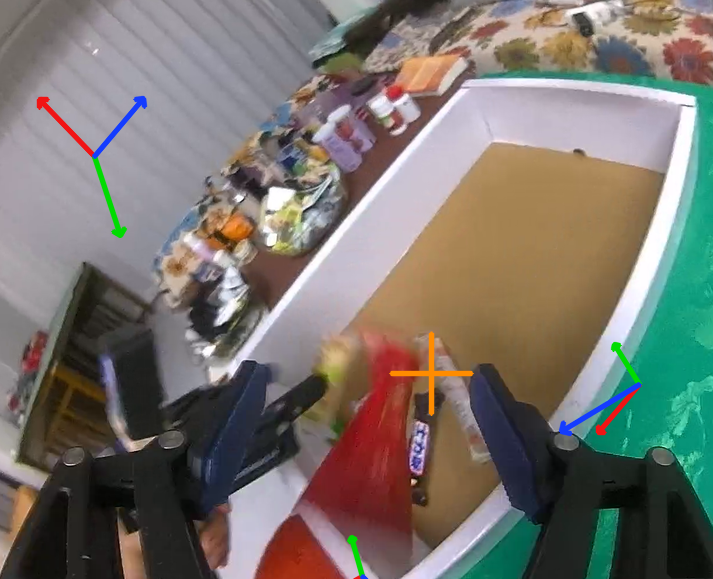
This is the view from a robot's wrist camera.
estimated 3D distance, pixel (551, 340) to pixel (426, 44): 44.3 inches.
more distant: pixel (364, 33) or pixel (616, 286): Pixel (364, 33).
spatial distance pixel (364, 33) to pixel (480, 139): 44.7 inches.
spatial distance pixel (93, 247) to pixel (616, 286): 121.5 inches.
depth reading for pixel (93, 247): 90.0 inches.
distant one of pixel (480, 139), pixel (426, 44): Pixel (426, 44).
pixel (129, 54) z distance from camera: 72.4 inches.
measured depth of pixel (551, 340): 11.6 inches.
